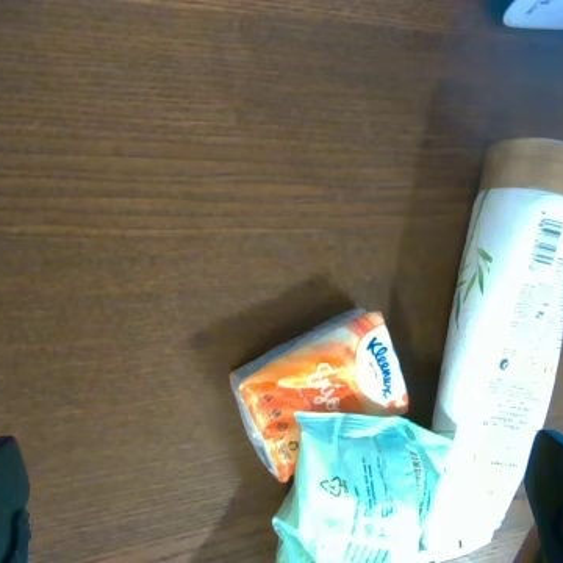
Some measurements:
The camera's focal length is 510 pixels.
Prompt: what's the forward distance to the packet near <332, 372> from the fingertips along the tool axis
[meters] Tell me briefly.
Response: 0.115m ahead.

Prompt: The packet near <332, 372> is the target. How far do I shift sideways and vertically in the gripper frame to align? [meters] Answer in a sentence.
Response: You'd move 0.024m right and 0.063m down.

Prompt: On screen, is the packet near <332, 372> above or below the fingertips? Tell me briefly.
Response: The packet near <332, 372> appears above the fingertips in the picture.

